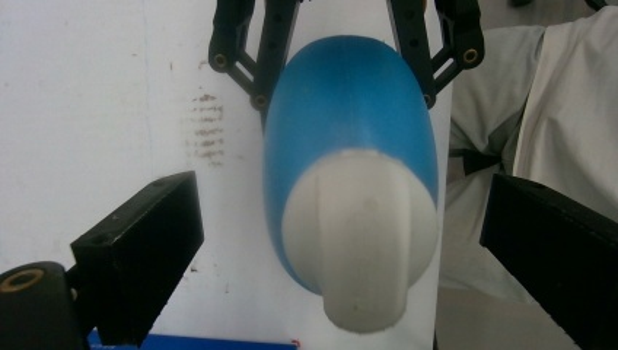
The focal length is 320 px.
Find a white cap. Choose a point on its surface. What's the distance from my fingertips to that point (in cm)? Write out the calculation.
Where the fingertips would meet: pixel (336, 196), depth ≈ 11.4 cm
White cap: pixel (362, 218), depth ≈ 5.1 cm
Forward = object depth − fingertip depth = 5.1 − 11.4 = -6.3 cm
Right of the fingertips ≈ -0.1 cm
Down from the fingertips ≈ -0.1 cm
Distance = √(forward² + right² + down²) = √((-6.3)² + (-0.1)² + (-0.1)²) = 6.3 cm
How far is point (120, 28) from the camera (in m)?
0.31
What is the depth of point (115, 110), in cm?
32.1
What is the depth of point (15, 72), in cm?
32.3
